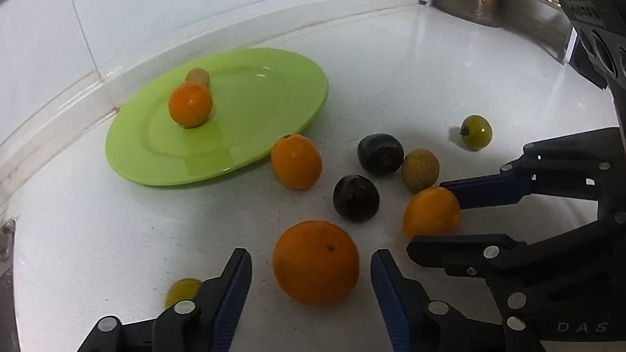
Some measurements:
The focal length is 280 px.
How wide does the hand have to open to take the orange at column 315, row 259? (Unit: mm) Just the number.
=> 36
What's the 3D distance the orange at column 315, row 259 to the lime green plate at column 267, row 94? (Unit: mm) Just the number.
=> 187
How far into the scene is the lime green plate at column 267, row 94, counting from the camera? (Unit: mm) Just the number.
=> 249
